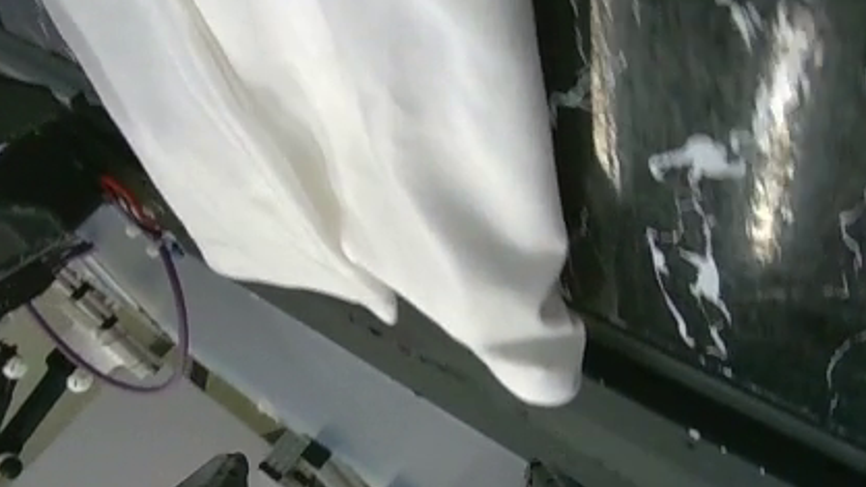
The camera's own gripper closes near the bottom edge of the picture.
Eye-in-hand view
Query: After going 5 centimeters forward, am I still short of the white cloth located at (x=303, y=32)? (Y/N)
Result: Y
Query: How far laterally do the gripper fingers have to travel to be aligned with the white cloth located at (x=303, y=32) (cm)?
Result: 2.0 centimeters to the left
